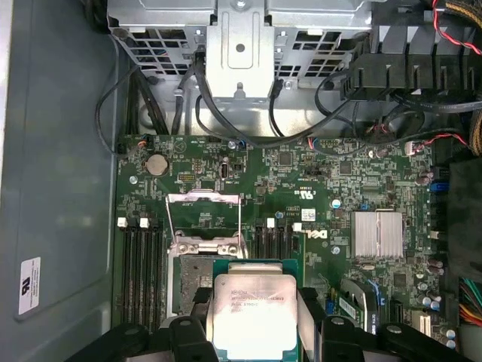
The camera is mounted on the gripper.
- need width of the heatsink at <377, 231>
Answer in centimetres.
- 4.6 centimetres
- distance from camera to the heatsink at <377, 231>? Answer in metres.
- 0.274 metres
